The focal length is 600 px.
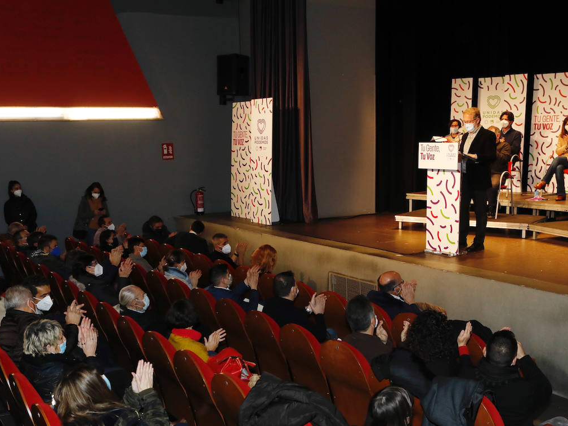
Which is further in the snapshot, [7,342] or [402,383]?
[7,342]

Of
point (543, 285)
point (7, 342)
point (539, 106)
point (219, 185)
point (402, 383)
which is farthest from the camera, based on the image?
point (219, 185)

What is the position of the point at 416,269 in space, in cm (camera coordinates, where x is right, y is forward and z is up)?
(118, 530, -50)

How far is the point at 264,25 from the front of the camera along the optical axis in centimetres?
871

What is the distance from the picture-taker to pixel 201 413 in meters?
3.15

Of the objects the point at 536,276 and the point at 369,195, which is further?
the point at 369,195

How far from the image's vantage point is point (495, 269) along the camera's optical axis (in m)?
5.11

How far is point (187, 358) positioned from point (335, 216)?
640cm

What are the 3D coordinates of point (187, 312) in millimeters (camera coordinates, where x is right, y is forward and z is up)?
(-566, 3536, -584)

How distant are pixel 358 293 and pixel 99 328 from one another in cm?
262

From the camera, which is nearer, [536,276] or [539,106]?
[536,276]

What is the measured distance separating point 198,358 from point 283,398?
865 millimetres

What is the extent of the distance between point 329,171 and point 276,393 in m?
6.95

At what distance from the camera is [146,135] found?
30.4 ft

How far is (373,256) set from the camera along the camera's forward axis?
5744 mm

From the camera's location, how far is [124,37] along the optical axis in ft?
29.4

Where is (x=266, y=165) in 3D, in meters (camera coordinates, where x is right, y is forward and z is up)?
(-0.23, 8.02, 0.64)

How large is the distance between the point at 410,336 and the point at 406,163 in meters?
6.57

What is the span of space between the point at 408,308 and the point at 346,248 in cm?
198

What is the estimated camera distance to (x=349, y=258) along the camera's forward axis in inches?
237

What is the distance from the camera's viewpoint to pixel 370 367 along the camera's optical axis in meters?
2.99

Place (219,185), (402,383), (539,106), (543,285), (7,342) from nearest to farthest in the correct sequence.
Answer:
(402,383)
(7,342)
(543,285)
(539,106)
(219,185)

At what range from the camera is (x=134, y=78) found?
909 cm
